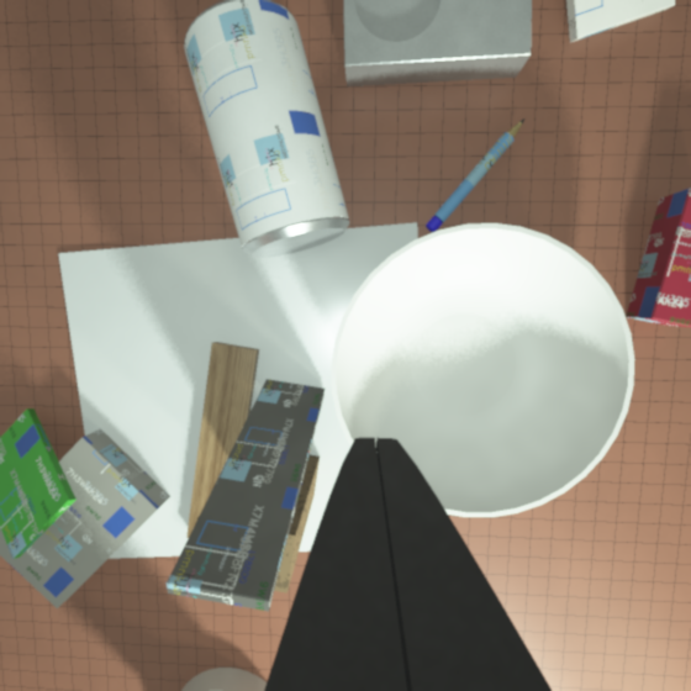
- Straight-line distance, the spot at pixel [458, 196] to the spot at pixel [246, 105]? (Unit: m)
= 0.139
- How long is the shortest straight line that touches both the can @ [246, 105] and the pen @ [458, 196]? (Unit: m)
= 0.055
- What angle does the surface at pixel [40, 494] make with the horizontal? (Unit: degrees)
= 23
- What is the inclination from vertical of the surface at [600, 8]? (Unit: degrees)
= 74
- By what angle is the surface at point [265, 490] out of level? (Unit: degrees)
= 67
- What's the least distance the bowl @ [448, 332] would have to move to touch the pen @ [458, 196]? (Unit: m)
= 0.025
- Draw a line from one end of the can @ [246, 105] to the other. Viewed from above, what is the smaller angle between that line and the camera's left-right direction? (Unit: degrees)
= 75
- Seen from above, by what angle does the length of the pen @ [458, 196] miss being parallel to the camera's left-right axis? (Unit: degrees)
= 49
